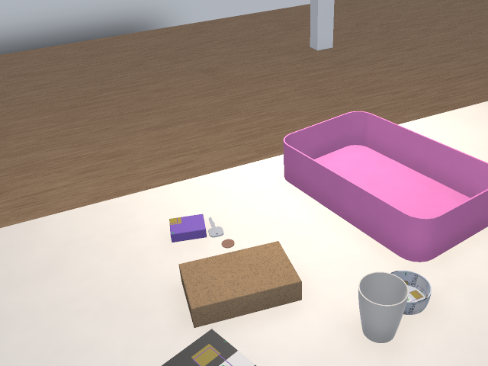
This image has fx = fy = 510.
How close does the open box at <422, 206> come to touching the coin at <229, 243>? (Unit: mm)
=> 193 mm
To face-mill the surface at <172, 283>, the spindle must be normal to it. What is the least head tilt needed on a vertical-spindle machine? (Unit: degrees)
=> 0°
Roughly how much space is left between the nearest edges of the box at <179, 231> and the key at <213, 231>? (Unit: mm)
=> 4 mm
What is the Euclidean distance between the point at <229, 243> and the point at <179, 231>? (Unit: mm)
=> 91 mm
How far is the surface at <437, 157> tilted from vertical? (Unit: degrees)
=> 0°
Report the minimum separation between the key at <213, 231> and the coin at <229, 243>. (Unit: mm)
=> 16 mm
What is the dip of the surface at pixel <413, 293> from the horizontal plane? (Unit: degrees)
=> 0°
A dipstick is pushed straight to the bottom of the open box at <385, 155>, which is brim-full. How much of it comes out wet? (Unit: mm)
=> 82 mm
